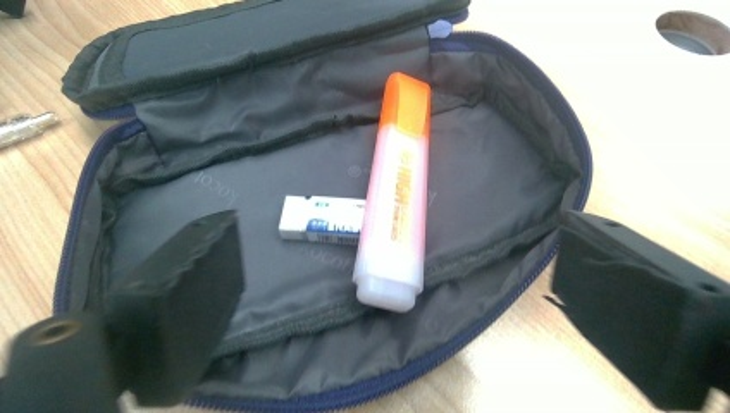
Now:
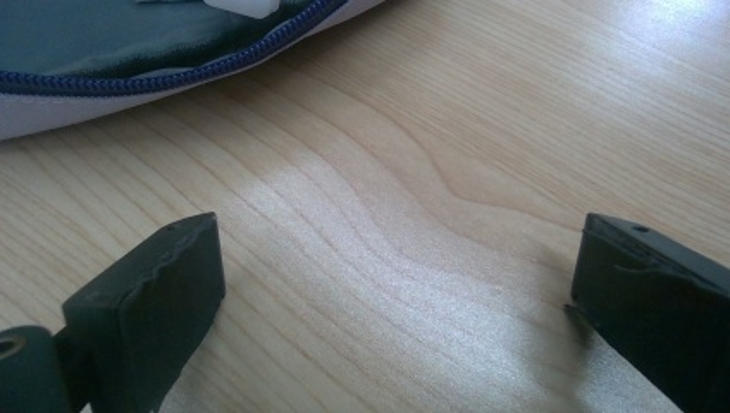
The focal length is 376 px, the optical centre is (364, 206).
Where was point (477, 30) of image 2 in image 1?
hidden
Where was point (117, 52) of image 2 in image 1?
[270, 304]
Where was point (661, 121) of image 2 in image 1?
out of view
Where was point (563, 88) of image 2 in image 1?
hidden
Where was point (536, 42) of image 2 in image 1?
hidden
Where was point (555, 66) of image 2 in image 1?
hidden
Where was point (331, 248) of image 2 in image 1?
out of view
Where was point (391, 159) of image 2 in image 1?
out of view
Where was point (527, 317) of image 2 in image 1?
out of view
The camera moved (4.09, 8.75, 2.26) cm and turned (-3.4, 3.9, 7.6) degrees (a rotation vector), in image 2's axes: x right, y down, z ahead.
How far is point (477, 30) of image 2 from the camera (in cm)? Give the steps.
Same point in image 1: hidden, so can't triangulate
Depth by eye ≈ 14.3 cm
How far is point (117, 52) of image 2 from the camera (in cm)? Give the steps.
Same point in image 1: (270, 304)
Lens distortion: small
Corrected for the turn = (270, 304) rotated by (3.4, -3.9, -7.6) degrees = (256, 295)
Shift in y = 295 − 52 = 243 px
Pixels from centre = 295 − 206 = 89 px
Depth = (focal length × move down − pixels from centre × move ahead) / shift = (376 × 8.75 − 89 × 2.26) / 243 = (3290 − 201.14) / 243 = 3088.86 / 243 = 12.7 cm
